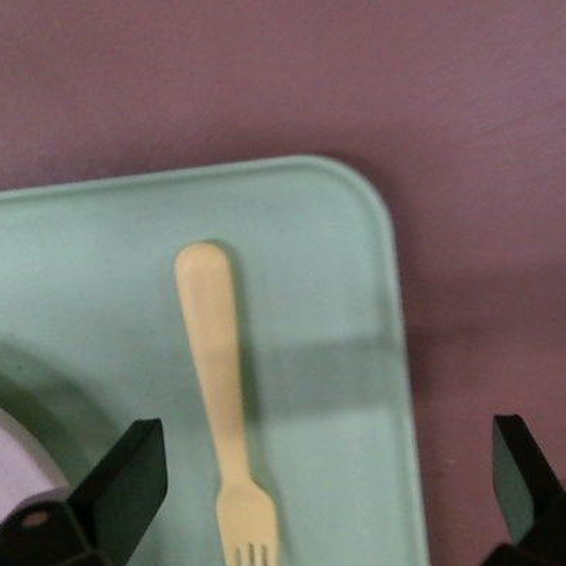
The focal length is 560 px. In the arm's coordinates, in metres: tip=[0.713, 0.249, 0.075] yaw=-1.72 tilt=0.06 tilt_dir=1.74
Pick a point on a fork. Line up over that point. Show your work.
Fork: pixel (245, 511)
Going straight down, the gripper lands at: (348, 342)
Error right in the picture ≈ -0.047 m
Error up in the picture ≈ -0.078 m
Picture right, in the arm's axes = (cos(yaw), sin(yaw)) = (cos(-1.72), sin(-1.72)) = (-0.149, -0.989)
Picture up, in the arm's axes = (-sin(yaw), cos(yaw)) = (0.989, -0.149)
Move = error right · picture right + error up · picture up = -0.047 · (-0.149, -0.989) + (-0.078) · (0.989, -0.149) = (-0.070, 0.058) m
New position = tip + move = (0.713, 0.249) + (-0.070, 0.058) = (0.643, 0.307) m
Length of the move = √((-0.070)² + 0.058²) = 0.091 m
Already lined up (within 0.02 m)? 0.091 ≥ 0.02, so no
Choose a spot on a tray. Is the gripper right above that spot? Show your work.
Tray: pixel (41, 298)
Going straight down, the gripper lands at: (348, 342)
Error right in the picture ≈ -0.131 m
Error up in the picture ≈ 0.019 m
Picture right, in the arm's axes = (cos(yaw), sin(yaw)) = (cos(-1.72), sin(-1.72)) = (-0.149, -0.989)
Picture up, in the arm's axes = (-sin(yaw), cos(yaw)) = (0.989, -0.149)
Move = error right · picture right + error up · picture up = -0.131 · (-0.149, -0.989) + 0.019 · (0.989, -0.149) = (0.038, 0.127) m
New position = tip + move = (0.713, 0.249) + (0.038, 0.127) = (0.751, 0.376) m
Length of the move = √(0.038² + 0.127²) = 0.133 m
Lined up (within 0.02 m)? 0.133 ≥ 0.02, so no
